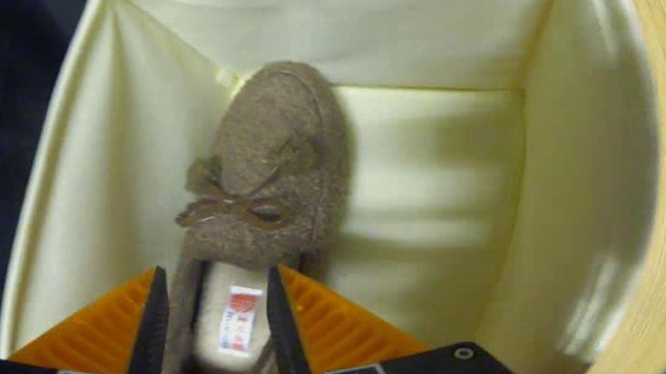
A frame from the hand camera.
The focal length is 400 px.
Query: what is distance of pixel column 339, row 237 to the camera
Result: 10.3 in
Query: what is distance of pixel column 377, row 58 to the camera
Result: 8.3 in
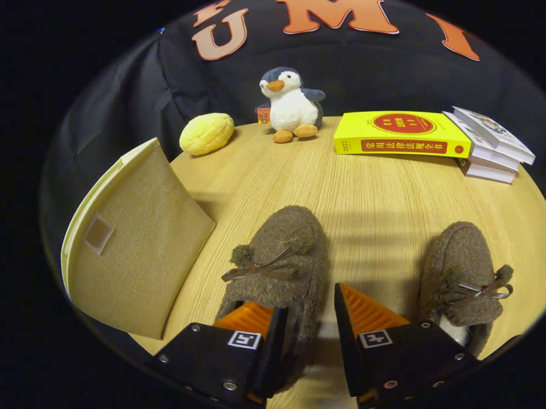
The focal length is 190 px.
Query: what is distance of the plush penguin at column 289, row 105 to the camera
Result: 14.6 in
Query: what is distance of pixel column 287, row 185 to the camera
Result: 12.3 in
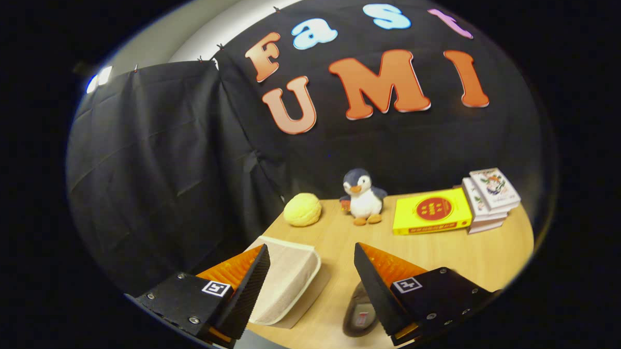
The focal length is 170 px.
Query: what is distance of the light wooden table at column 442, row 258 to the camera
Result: 12.2 in
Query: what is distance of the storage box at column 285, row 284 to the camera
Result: 10.7 in
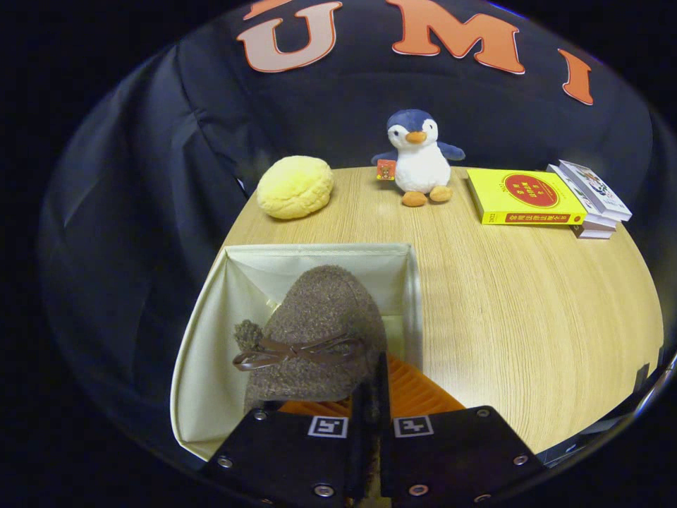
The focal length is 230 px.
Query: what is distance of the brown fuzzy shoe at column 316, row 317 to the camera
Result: 5.6 in
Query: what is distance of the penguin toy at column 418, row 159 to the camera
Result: 15.6 in
